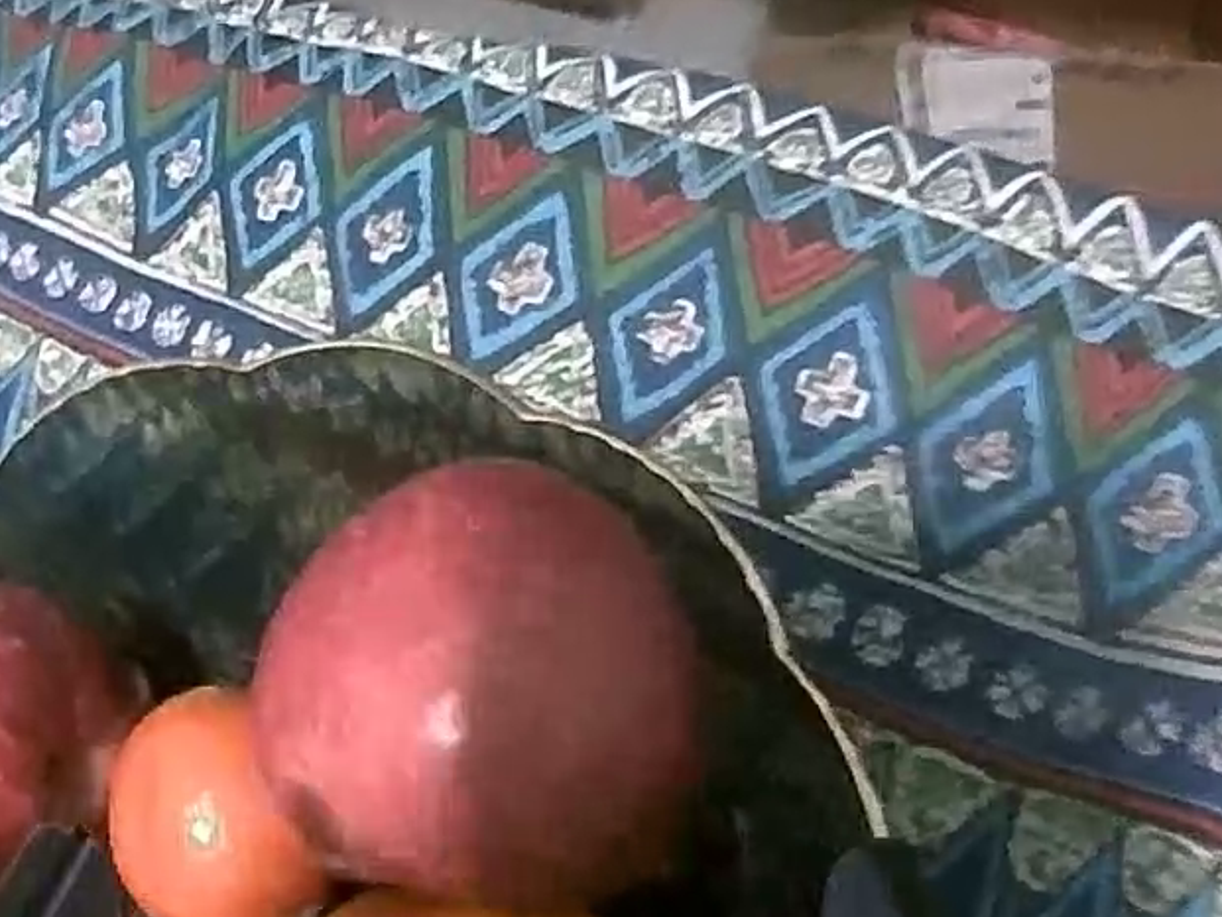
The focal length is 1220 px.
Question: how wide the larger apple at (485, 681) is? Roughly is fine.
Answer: I'd put it at 7 cm.

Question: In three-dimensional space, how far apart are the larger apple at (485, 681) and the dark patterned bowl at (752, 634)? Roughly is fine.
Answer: About 4 cm.

